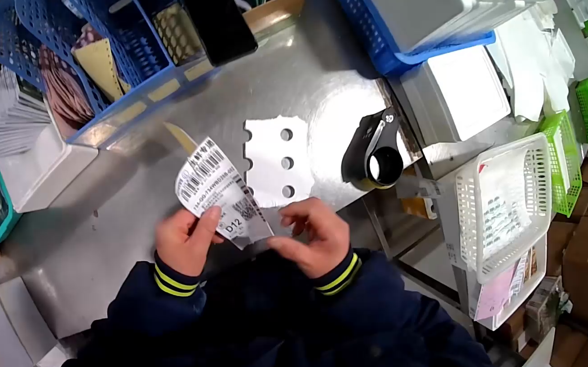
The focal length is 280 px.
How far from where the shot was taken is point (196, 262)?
11.29 inches

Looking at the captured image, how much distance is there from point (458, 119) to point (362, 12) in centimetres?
30.5

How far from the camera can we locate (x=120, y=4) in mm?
414

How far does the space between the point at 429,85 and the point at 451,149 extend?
20.3 cm

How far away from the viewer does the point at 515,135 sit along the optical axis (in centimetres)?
66.0

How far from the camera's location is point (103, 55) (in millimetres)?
348

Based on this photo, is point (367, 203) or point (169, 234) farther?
point (367, 203)

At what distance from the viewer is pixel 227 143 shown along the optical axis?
0.528 meters

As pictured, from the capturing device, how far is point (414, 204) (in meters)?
1.267

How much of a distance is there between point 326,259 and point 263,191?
270mm

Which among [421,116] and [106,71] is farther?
[421,116]

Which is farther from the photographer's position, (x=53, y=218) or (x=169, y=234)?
(x=53, y=218)

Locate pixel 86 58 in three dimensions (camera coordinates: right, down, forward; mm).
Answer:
(-359, -219, 344)

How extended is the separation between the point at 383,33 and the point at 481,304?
0.664 meters

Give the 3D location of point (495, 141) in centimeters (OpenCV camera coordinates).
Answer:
(58.3, -10.9, 63.1)

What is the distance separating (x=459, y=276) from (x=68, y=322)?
3.529 feet

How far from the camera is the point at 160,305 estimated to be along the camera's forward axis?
24.8 cm

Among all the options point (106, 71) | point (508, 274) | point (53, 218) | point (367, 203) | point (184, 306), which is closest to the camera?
point (184, 306)

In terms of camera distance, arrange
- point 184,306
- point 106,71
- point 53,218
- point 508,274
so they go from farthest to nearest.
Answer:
point 508,274 > point 53,218 > point 106,71 > point 184,306

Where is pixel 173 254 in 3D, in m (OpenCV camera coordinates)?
(-0.132, 0.081, 0.279)

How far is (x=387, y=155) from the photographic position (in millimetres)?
536

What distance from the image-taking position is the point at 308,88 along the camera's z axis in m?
0.550

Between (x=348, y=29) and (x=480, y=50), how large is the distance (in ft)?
1.099
